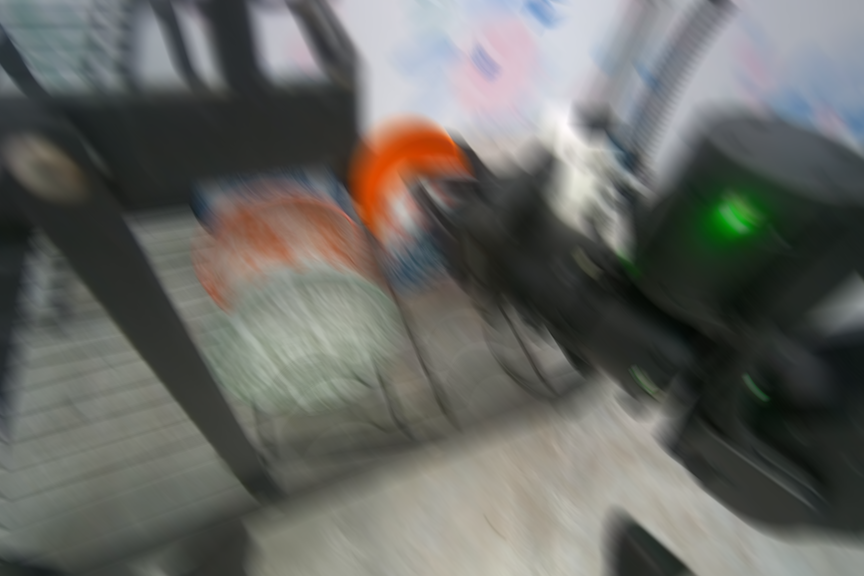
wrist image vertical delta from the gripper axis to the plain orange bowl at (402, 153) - up: 0.069 metres
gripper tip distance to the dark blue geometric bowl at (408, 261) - 0.223 metres
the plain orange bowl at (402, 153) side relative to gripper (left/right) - left
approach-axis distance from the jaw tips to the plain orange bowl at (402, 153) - 0.312 metres
